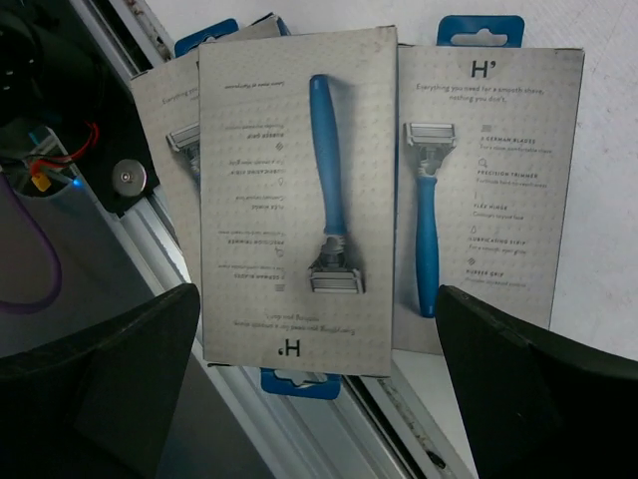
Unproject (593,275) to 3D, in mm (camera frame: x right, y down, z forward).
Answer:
(182, 25, 255)

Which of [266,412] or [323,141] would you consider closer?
[323,141]

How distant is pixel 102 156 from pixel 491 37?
0.292 m

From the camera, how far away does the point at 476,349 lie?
4.28 inches

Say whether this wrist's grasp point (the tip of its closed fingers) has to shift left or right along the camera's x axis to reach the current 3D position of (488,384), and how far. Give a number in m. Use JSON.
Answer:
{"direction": "right", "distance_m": 0.048}

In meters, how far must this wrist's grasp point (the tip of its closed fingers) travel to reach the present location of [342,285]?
0.068

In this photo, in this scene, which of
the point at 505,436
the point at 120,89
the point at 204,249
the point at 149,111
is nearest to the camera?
the point at 505,436

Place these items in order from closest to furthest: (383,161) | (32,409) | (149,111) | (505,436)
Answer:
(32,409) → (505,436) → (383,161) → (149,111)

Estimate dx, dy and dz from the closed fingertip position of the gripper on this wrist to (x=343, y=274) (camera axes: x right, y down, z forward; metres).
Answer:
(0.017, 0.001, 0.064)

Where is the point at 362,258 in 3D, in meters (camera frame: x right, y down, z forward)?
(0.024, 0.011, 0.212)

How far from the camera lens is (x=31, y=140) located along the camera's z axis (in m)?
0.317

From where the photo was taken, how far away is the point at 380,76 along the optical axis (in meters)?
0.204

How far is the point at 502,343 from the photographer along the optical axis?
9.3cm

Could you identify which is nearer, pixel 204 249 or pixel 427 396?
pixel 204 249

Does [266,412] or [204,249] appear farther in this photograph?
[266,412]

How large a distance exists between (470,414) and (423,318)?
131 millimetres

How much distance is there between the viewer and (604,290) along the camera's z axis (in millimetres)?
254

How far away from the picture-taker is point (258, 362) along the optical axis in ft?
0.745

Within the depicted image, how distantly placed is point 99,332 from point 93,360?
1.5 centimetres

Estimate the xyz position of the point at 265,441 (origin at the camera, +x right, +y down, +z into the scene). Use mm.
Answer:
(-40, 159, 305)

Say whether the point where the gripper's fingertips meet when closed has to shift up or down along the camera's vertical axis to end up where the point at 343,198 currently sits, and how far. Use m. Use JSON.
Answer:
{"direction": "up", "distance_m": 0.040}

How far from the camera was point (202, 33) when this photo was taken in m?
0.283

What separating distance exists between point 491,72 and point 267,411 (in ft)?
0.921

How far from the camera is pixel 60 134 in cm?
31.1

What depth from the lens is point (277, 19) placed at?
0.250 meters

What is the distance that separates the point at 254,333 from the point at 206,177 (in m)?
0.095

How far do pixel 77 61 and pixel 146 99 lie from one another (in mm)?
59
